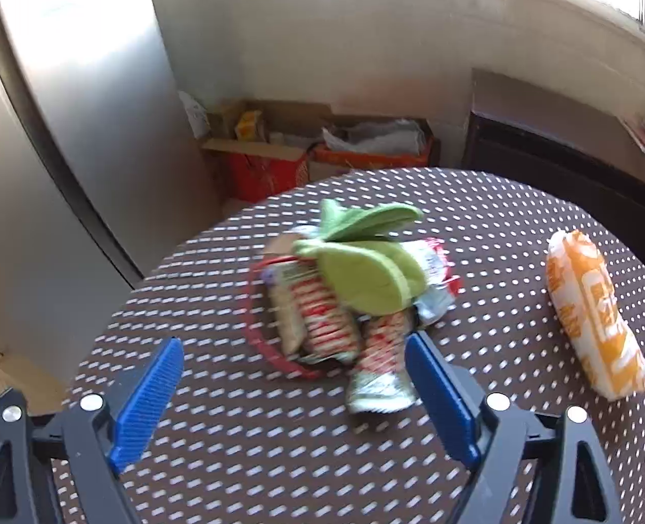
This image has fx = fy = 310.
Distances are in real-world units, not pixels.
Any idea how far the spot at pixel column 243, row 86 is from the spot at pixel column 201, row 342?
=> Roughly 123.0 centimeters in a straight line.
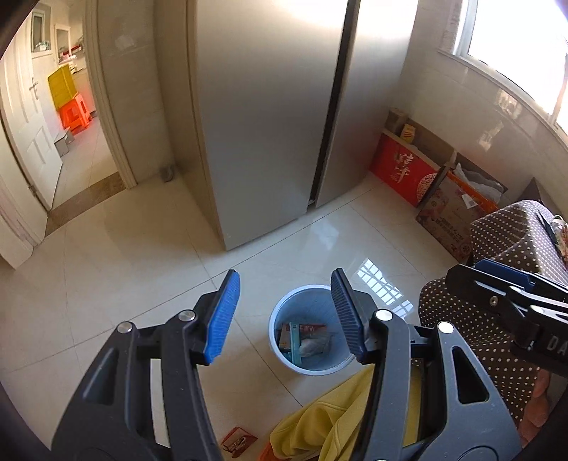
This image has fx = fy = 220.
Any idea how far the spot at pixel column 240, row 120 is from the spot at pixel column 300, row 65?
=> Roughly 21.3 centimeters in a straight line.
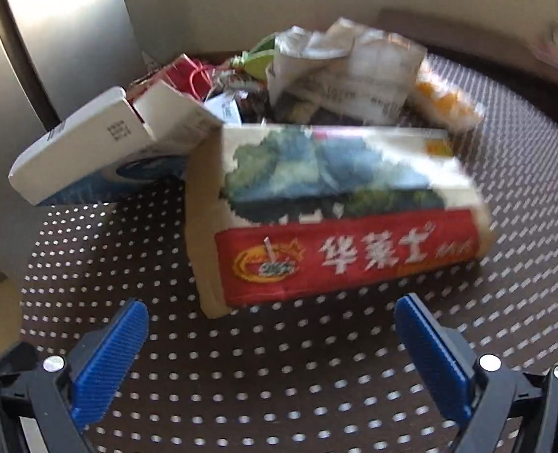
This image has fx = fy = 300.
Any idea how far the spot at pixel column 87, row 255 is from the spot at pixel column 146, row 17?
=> Roughly 149.6 centimeters in a straight line.
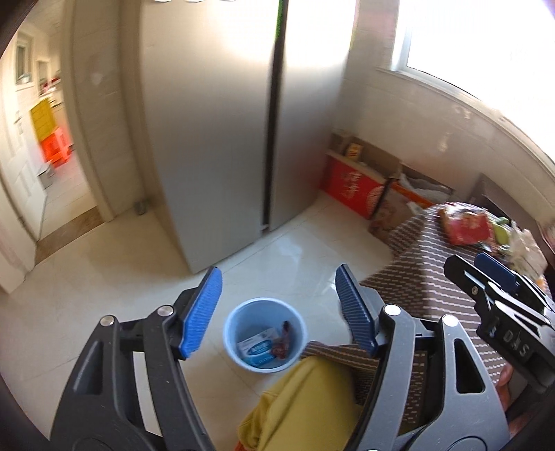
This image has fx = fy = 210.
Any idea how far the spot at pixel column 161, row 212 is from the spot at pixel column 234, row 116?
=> Roughly 49.0 centimeters in a straight line.
